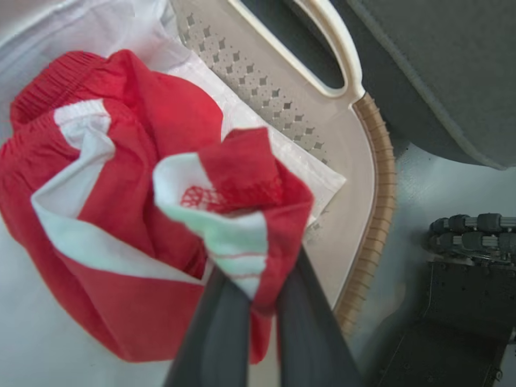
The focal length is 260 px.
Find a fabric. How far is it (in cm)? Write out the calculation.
Pixel: (98, 124)
Endpoints: (60, 304), (161, 74)
Apparent span = √((161 − 60)² + (304 − 74)²) = 251 px
Physical span ≈ 13.2 cm
Depth = focal length × physical span / apparent span = 260 × 13.2 / 251 = 13.7 cm
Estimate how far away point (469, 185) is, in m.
0.439
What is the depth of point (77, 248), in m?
0.100
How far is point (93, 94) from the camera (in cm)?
13.9
